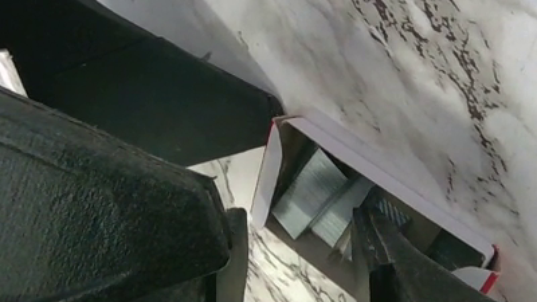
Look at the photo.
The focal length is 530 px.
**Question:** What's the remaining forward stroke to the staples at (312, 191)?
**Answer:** ~12 mm

